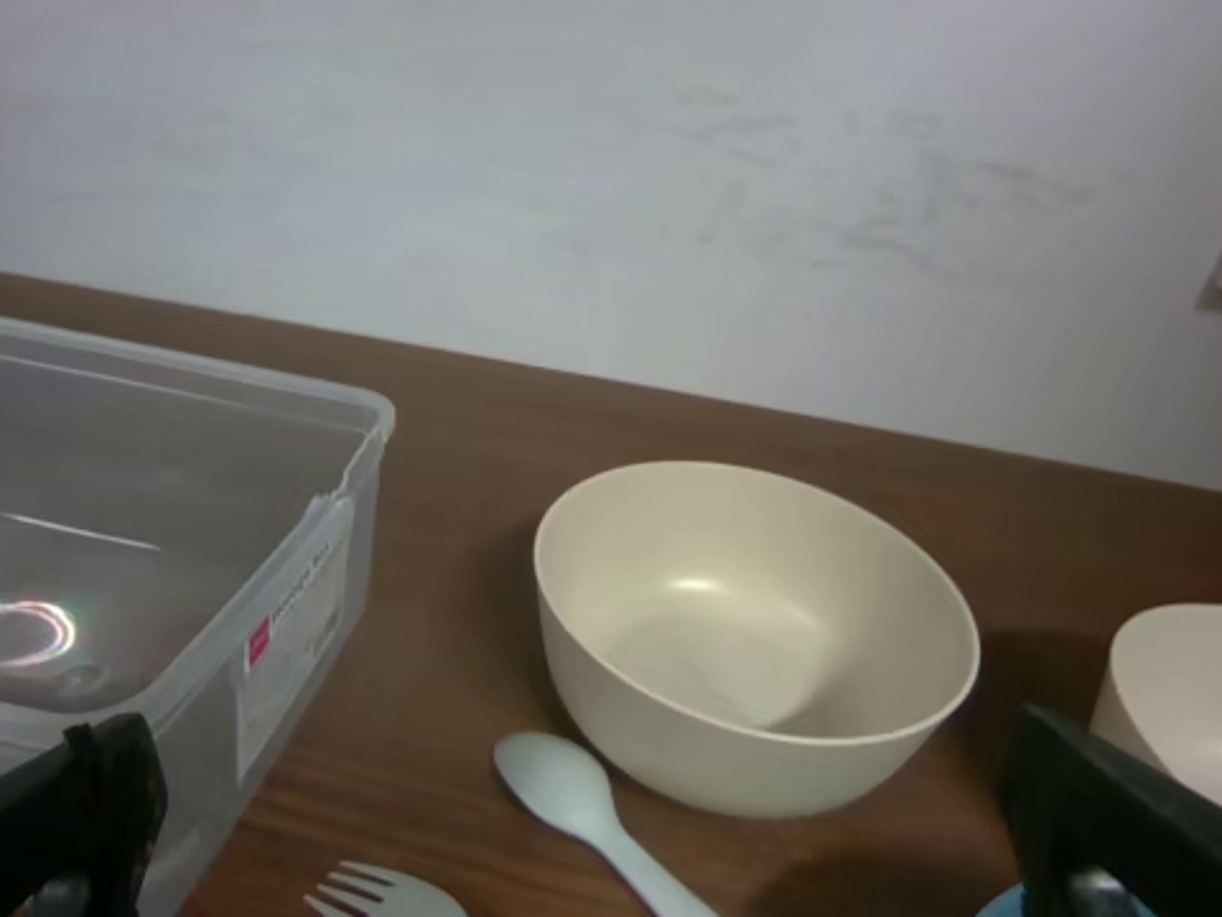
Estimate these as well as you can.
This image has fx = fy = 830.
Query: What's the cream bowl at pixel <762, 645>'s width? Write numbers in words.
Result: Sixteen centimetres
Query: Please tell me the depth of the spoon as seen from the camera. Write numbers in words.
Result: Twenty-nine centimetres
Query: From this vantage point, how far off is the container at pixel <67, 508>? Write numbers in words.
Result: Thirty-eight centimetres
